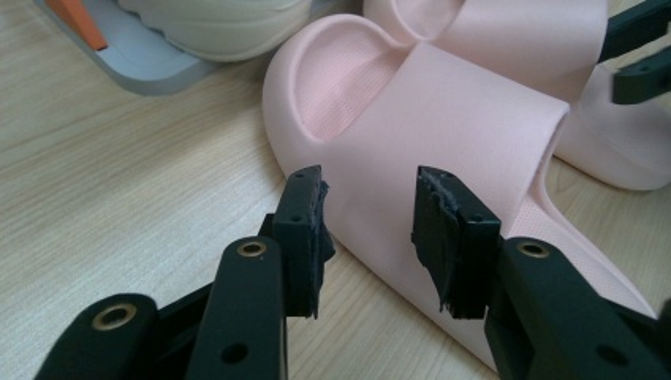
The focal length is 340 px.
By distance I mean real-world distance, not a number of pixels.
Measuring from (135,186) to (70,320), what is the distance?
0.060 meters

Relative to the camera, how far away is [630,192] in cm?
25.9

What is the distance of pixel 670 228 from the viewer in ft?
0.833

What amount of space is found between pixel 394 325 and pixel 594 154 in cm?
20.5

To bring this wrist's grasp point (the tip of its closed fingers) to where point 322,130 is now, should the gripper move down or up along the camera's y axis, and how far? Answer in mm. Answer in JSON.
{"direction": "up", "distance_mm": 33}

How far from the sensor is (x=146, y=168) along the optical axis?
164 mm

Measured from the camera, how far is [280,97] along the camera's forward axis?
160mm

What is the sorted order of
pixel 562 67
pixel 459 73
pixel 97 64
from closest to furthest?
1. pixel 459 73
2. pixel 97 64
3. pixel 562 67

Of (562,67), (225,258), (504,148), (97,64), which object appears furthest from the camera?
(562,67)

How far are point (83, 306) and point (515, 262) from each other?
0.155 meters

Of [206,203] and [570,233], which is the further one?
[570,233]

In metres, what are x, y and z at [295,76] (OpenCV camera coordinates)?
(-0.019, -0.053, 0.161)

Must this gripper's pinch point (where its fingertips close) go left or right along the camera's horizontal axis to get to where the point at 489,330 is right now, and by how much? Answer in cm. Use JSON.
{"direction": "right", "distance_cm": 2.5}

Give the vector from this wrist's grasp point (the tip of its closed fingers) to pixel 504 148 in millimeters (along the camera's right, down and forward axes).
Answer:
(54, -18, 19)

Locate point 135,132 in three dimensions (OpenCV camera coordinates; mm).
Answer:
(-99, -29, 169)

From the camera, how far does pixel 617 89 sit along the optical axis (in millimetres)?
174

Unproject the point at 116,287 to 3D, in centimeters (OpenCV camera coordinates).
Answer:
(-9.1, 4.0, 14.1)

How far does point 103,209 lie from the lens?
15.1 centimetres

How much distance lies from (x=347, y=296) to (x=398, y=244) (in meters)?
0.040

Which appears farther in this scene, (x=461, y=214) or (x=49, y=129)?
(x=49, y=129)

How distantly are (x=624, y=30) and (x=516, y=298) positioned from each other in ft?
0.665

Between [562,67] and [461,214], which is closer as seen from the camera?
[461,214]

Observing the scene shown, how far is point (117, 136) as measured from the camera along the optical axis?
166 mm

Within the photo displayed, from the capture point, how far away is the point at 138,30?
0.591 feet

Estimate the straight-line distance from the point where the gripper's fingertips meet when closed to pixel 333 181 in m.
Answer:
0.044

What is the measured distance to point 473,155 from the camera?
132 millimetres

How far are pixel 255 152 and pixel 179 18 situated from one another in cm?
7.3
